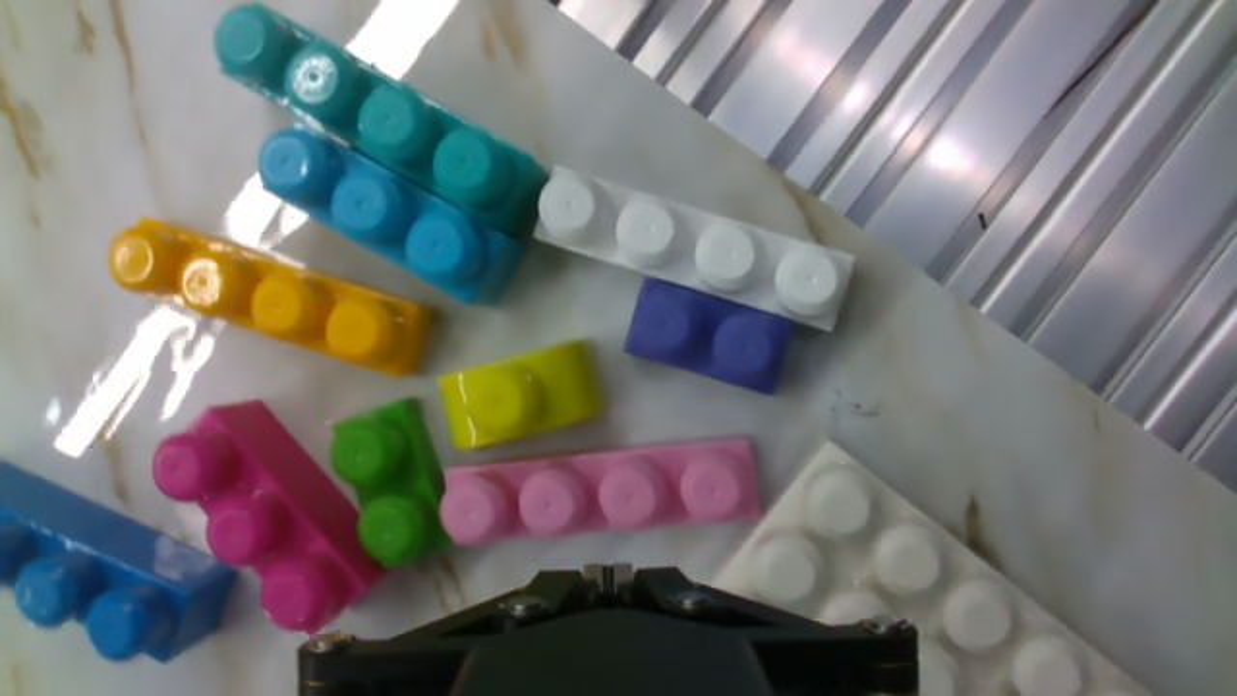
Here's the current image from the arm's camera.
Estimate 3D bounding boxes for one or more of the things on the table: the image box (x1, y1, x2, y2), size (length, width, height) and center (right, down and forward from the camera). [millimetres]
1. blue toy brick: [259, 130, 524, 304], [95, 29, 57], [-86, -51, 349] mm
2. magenta toy brick: [441, 439, 760, 545], [120, 31, 41], [-6, 56, 352] mm
3. blue toy brick: [624, 278, 792, 394], [59, 30, 40], [36, -5, 346] mm
4. white toy brick: [533, 166, 854, 331], [119, 30, 39], [29, -39, 346] mm
5. magenta toy brick: [153, 400, 385, 632], [92, 33, 58], [-135, 66, 356] mm
6. yellow toy brick: [439, 340, 605, 450], [60, 30, 56], [-38, 19, 346] mm
7. green toy brick: [331, 400, 452, 568], [60, 33, 40], [-90, 54, 360] mm
8. yellow toy brick: [108, 218, 433, 375], [125, 31, 39], [-141, -21, 364] mm

